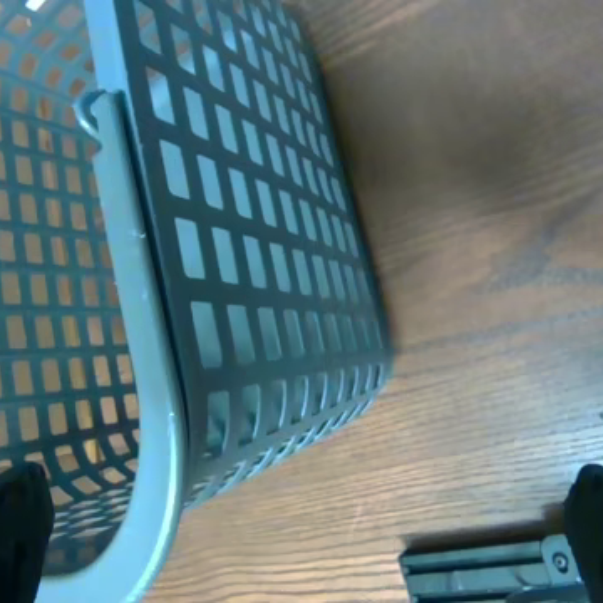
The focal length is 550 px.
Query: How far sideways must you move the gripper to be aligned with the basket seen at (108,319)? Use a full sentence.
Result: The left/right displacement of the basket seen at (108,319) relative to the tool tip is 0.155 metres left.
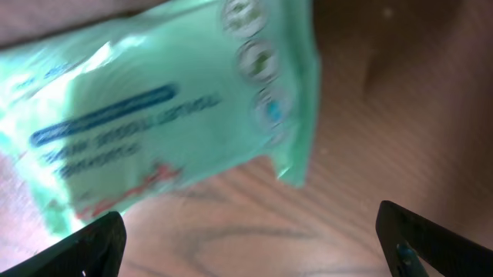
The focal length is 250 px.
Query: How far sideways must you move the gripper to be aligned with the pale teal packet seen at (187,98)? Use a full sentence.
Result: The left/right displacement of the pale teal packet seen at (187,98) relative to the tool tip is 0.026 metres left.
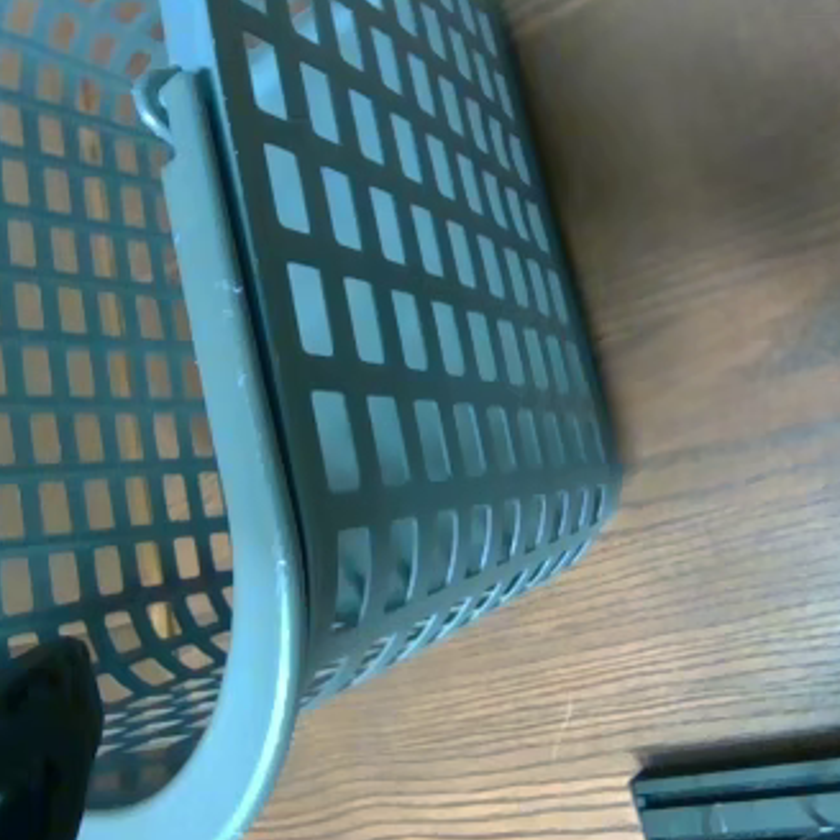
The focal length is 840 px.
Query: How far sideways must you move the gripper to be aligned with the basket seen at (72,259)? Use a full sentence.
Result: The left/right displacement of the basket seen at (72,259) relative to the tool tip is 0.197 metres left.
